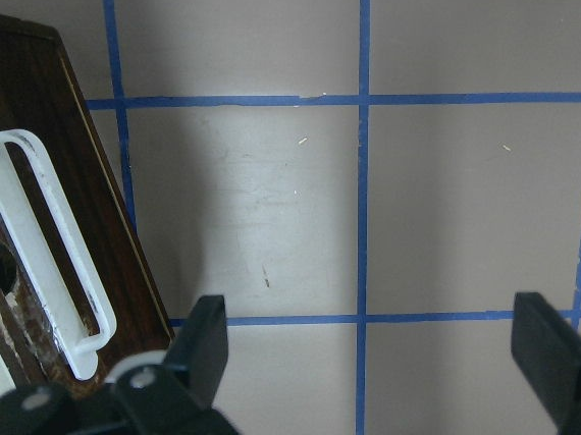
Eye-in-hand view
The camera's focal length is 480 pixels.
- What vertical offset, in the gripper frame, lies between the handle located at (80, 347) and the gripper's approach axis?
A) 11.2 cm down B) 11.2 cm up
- A)
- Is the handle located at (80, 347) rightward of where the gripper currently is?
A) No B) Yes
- A)
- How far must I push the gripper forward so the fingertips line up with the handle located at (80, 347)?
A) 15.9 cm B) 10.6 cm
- A)
